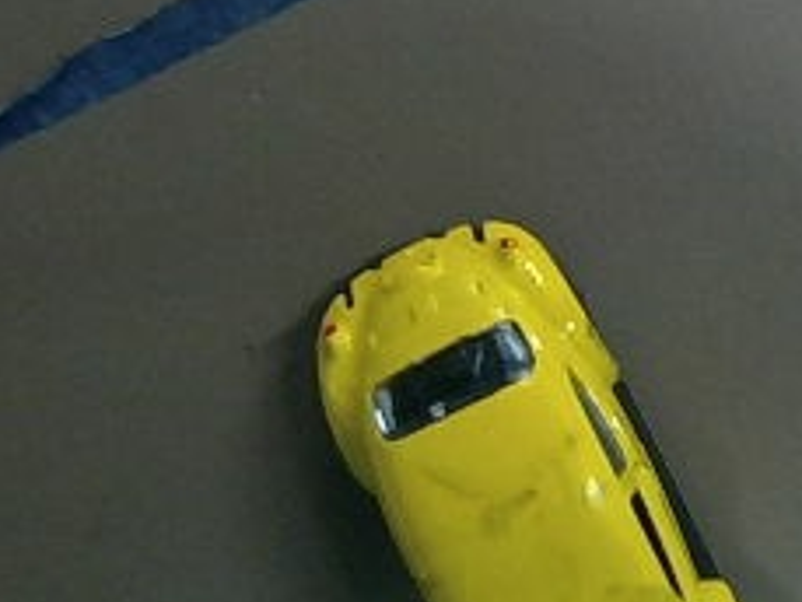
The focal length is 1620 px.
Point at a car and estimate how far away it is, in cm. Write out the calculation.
Pixel: (541, 544)
Edge pixels: (420, 593), (660, 477)
Span in pixels = √((660 - 420)² + (593 - 477)²) = 267 px
True span ≈ 4.2 cm
Distance = focal length × true span / span in pixels = 1620 × 4.2 / 267 = 25.5 cm
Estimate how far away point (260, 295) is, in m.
0.281
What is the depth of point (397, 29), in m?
0.281
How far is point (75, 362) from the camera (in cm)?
28.0
